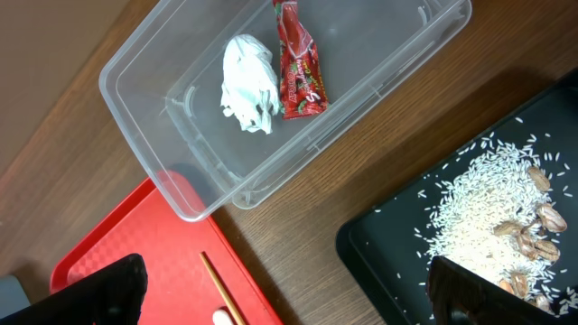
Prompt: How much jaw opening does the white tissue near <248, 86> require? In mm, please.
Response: About 62 millimetres

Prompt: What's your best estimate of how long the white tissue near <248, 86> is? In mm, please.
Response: About 101 millimetres

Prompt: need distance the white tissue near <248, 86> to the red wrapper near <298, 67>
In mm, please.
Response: About 58 millimetres

